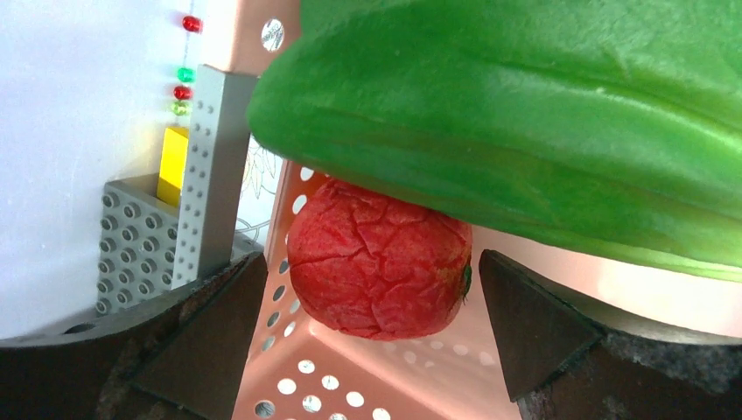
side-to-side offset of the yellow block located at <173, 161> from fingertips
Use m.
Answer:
Left 0.125m.
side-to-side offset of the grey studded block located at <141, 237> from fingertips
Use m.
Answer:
Left 0.140m.
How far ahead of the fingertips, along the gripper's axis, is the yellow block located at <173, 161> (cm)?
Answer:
9.4cm.
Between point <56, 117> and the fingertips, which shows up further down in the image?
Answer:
The fingertips.
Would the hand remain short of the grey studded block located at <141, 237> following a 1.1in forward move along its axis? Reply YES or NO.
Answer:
YES.
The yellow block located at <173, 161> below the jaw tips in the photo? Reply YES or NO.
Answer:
NO.
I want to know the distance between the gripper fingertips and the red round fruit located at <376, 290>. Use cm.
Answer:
3.8cm.
